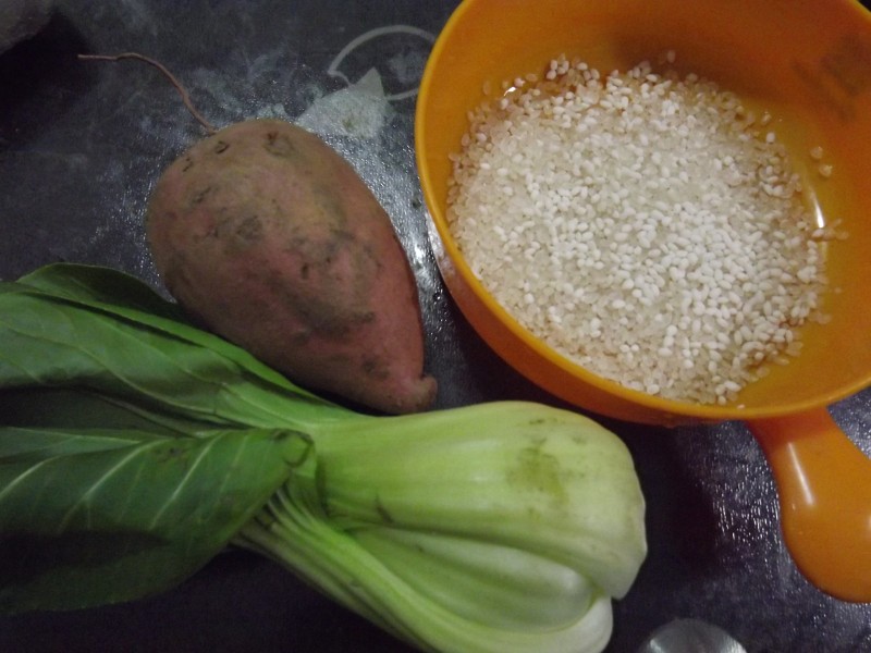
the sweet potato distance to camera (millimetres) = 296
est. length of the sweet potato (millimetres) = 109
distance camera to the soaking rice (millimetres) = 343
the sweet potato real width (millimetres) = 65
